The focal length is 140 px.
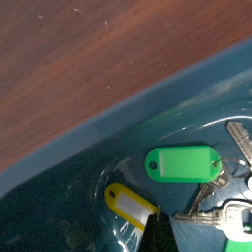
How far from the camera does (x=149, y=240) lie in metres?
0.06

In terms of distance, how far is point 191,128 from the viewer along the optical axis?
3.07 inches

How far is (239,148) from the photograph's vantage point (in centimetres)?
7.0

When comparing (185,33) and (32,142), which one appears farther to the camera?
(32,142)

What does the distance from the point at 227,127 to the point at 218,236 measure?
0.07m

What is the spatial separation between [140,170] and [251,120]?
2.84 inches

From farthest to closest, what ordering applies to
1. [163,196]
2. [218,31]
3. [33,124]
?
[33,124] > [163,196] > [218,31]

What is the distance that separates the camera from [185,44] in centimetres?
7.9

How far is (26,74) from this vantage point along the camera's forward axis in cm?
12.2

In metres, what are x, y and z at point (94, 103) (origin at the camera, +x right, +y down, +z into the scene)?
(-0.021, -0.014, 0.105)

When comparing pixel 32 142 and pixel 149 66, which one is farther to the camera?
pixel 32 142

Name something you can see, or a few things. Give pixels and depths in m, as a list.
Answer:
- yellow tag [130,205]: 0.096 m
- small silver metal keys [250,150]: 0.067 m
- green tag [182,164]: 0.081 m

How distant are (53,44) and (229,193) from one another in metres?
0.15

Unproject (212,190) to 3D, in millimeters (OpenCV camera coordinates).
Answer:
(54, 38, 79)

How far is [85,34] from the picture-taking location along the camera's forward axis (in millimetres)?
101

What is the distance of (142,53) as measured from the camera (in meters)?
0.09

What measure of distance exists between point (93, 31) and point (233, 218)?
143 millimetres

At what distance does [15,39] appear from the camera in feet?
0.40
